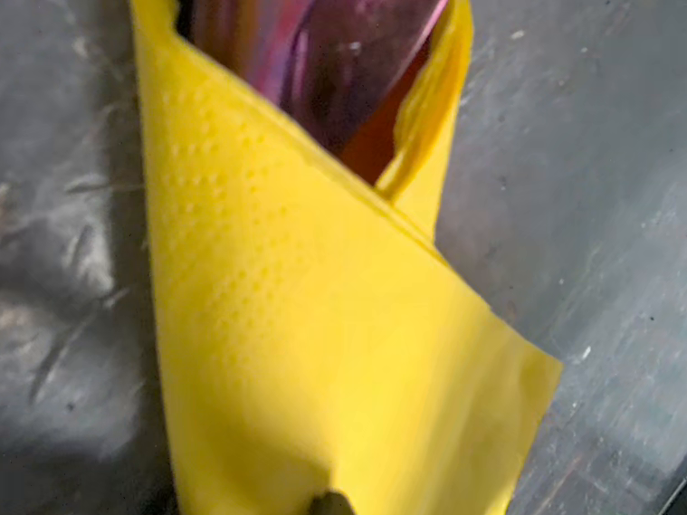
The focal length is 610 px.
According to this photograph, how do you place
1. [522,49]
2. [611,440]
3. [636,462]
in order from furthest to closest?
[636,462], [611,440], [522,49]

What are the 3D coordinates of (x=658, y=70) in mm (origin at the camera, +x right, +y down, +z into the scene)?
(79, -46, 169)

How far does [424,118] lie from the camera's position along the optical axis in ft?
0.28

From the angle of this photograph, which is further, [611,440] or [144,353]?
[611,440]

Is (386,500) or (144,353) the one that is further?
(386,500)

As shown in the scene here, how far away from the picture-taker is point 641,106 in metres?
0.17

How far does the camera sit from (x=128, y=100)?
0.06m

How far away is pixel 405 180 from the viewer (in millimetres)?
86

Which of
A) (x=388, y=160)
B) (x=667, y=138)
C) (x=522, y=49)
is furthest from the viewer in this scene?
(x=667, y=138)

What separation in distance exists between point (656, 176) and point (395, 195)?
141 millimetres

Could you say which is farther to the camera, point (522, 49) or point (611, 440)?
point (611, 440)

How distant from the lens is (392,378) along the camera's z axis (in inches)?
4.13

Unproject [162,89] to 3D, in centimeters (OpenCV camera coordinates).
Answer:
(-1.8, -1.6, 5.8)

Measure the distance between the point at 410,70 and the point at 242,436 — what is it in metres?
0.05

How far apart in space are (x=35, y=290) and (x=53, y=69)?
2.4 cm

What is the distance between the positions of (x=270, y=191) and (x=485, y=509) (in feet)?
0.42

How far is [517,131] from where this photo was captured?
0.13 m

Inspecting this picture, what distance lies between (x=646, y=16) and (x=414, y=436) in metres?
0.11

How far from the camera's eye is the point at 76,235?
0.218 ft

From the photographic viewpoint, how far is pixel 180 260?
2.70 inches

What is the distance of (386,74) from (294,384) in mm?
40

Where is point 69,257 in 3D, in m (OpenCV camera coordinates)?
(-0.032, 0.000, 0.067)

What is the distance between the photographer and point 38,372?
0.230 ft
